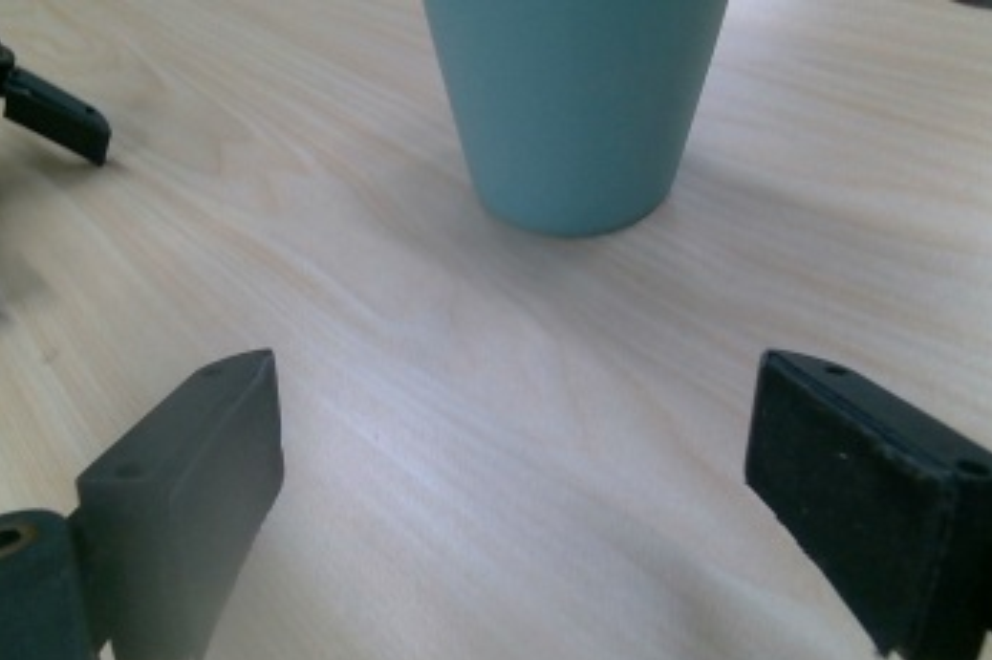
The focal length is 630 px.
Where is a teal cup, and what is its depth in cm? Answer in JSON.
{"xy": [574, 73], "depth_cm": 15.1}
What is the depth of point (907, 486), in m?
0.07
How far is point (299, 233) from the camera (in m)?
0.22
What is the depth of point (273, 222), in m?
0.23
